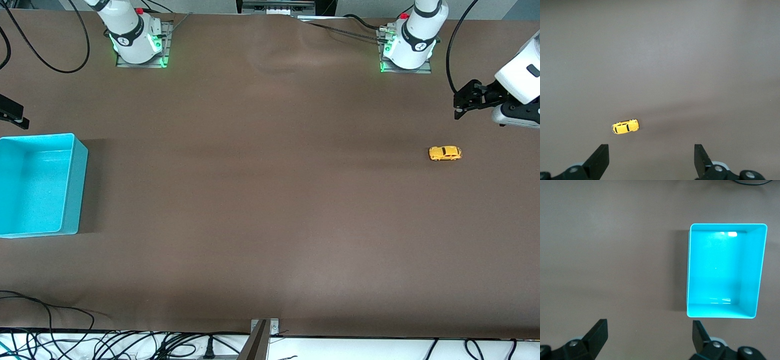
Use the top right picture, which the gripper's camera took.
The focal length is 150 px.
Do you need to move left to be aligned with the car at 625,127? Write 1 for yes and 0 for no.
1
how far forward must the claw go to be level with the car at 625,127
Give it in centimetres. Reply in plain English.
The approach-axis offset between the TCP and the car at 625,127 is 40.6 cm.
